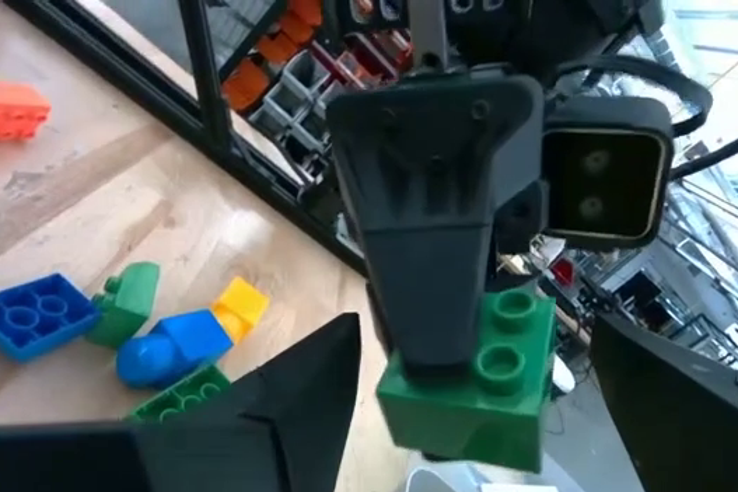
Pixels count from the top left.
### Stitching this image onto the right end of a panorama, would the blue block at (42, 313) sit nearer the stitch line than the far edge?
yes

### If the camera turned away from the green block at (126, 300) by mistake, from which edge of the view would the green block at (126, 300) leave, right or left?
left

